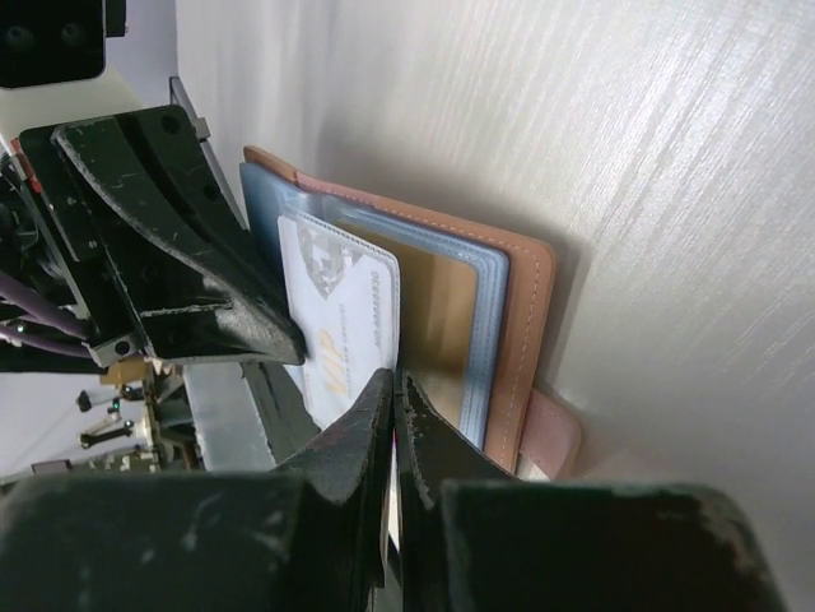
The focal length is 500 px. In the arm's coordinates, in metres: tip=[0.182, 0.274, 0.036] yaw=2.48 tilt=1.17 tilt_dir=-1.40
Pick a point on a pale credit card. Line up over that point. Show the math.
Pale credit card: pixel (341, 306)
Going straight down, the gripper lands at: (429, 371)
Offset right in the image ~ -0.021 m
Offset up in the image ~ 0.019 m
Image right, in the arm's axes = (cos(yaw), sin(yaw)) = (cos(2.48), sin(2.48)) = (-0.789, 0.614)
Image up, in the arm's axes = (-sin(yaw), cos(yaw)) = (-0.614, -0.789)
Move = offset right * image right + offset up * image up = -0.021 * (-0.789, 0.614) + 0.019 * (-0.614, -0.789) = (0.005, -0.028) m
New position = tip + move = (0.182, 0.274) + (0.005, -0.028) = (0.187, 0.246) m
Distance to move = sqrt(0.005**2 + (-0.028)**2) = 0.028 m
Lined up to begin with (within 0.02 m)? 0.028 >= 0.02, so no
